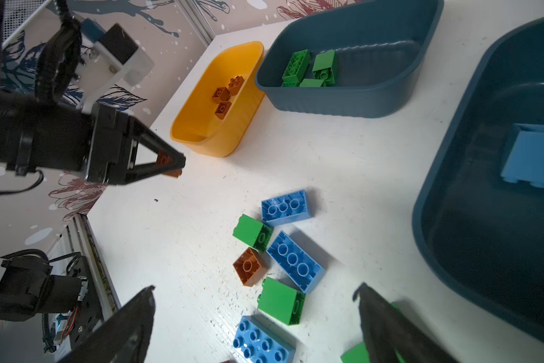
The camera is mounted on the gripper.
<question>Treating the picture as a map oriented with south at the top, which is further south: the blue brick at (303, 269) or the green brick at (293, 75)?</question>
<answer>the green brick</answer>
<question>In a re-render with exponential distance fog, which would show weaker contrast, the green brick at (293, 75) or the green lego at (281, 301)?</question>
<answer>the green brick</answer>
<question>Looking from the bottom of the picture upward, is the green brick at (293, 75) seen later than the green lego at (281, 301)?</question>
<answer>yes</answer>
